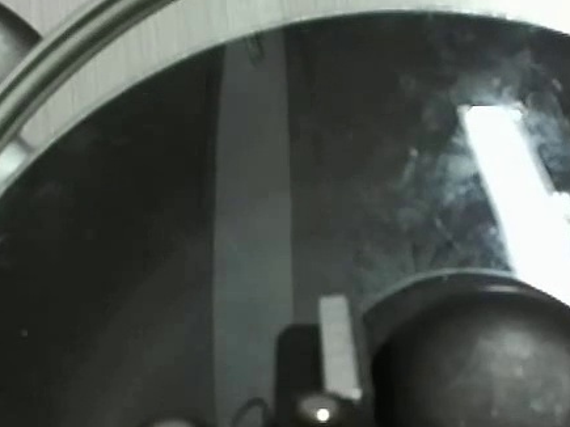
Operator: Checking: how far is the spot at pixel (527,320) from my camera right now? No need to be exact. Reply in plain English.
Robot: In this image, the depth of the spot at pixel (527,320) is roughly 163 millimeters.
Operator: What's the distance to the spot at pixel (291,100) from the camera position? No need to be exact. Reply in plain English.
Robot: The camera's distance to the spot at pixel (291,100) comes out to 230 millimeters.
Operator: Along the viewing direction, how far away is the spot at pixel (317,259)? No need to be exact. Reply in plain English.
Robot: The camera's distance to the spot at pixel (317,259) comes out to 218 millimeters.
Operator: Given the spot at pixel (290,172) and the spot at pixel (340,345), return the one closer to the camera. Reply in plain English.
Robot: Between the spot at pixel (340,345) and the spot at pixel (290,172), the nearer to the camera turns out to be the spot at pixel (340,345).
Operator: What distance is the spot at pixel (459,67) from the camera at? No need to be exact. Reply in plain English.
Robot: The scene depth at the spot at pixel (459,67) is 230 millimeters.
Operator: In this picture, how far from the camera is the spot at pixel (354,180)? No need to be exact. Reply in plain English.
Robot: In camera coordinates, the spot at pixel (354,180) has a depth of 223 millimeters.
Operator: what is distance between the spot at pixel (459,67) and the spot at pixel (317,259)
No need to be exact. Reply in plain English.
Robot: The segment joining the spot at pixel (459,67) and the spot at pixel (317,259) has a length of 58 millimeters.
